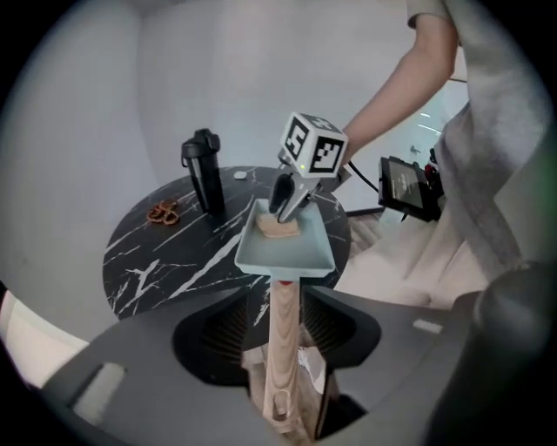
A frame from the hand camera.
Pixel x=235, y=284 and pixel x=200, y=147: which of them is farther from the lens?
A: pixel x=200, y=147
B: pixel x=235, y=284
A

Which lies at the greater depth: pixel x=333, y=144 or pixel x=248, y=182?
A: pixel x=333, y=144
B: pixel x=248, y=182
B

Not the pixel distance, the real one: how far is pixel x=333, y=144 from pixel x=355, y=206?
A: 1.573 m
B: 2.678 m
A

